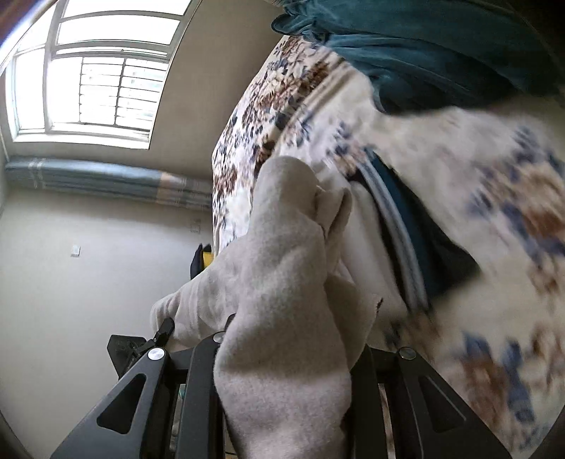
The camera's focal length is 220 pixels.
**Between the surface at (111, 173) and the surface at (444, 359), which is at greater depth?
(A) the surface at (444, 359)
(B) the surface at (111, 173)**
(B) the surface at (111, 173)

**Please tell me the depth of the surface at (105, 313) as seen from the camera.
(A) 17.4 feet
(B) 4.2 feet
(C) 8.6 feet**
(B) 4.2 feet

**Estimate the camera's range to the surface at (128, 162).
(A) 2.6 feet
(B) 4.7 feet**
(B) 4.7 feet

